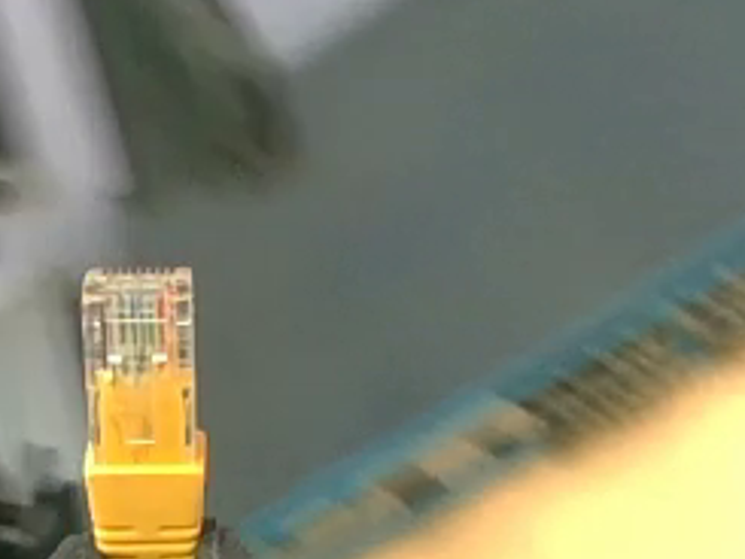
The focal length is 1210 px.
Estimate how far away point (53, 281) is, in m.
0.77
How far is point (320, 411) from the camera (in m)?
0.49
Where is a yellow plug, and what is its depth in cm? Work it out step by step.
Pixel: (141, 378)
Edge pixels: (96, 535), (200, 532)
Span in pixels = √((200 - 96)² + (535 - 532)²) = 104 px
Physical span ≈ 1.2 cm
Depth = focal length · physical span / span in pixels = 1210 · 1.2 / 104 = 14.0 cm
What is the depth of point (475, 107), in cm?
54.5
